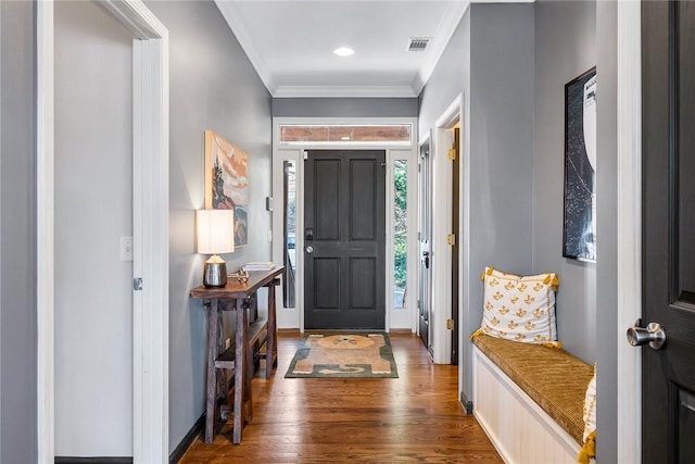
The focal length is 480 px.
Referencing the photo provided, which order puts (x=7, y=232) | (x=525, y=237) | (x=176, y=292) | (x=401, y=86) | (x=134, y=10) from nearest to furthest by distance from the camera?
(x=7, y=232) → (x=134, y=10) → (x=176, y=292) → (x=525, y=237) → (x=401, y=86)

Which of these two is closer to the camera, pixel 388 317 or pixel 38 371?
pixel 38 371

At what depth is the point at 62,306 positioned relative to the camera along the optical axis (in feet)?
7.48

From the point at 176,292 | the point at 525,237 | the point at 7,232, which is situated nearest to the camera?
the point at 7,232

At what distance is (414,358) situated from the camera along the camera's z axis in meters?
4.29

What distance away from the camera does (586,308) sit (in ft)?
7.93

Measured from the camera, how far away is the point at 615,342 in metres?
1.35

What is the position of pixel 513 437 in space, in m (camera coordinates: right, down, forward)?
(0.80, 0.99, 2.30)

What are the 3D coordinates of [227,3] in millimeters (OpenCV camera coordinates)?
(-784, -1490, 3117)

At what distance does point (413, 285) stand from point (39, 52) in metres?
4.48

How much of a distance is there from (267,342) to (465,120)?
222 centimetres

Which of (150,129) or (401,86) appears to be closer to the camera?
(150,129)

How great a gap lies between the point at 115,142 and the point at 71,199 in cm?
35

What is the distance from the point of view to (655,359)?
118 cm

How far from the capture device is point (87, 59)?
2262 mm

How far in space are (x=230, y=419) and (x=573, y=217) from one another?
7.48ft

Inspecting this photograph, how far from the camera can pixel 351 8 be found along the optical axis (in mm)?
3289

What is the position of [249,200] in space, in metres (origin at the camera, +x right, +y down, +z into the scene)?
(-0.82, -0.26, 3.99)

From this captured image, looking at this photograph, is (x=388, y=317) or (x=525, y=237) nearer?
(x=525, y=237)

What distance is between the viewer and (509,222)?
300 cm

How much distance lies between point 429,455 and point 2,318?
79.2 inches

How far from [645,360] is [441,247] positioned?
2.92m

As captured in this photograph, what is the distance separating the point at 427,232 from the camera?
15.2 ft
